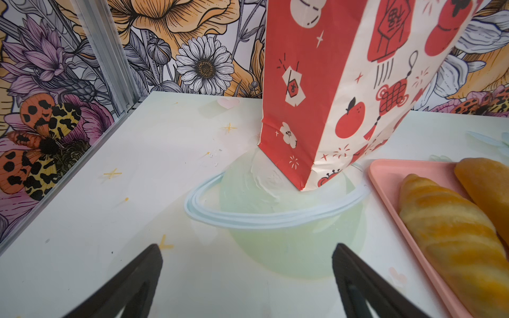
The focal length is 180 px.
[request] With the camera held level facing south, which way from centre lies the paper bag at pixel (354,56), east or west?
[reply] West.
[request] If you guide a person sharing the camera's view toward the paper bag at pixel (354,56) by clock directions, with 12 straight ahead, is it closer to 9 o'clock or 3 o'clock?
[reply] 3 o'clock.
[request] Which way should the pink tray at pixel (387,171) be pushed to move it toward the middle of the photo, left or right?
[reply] Left.
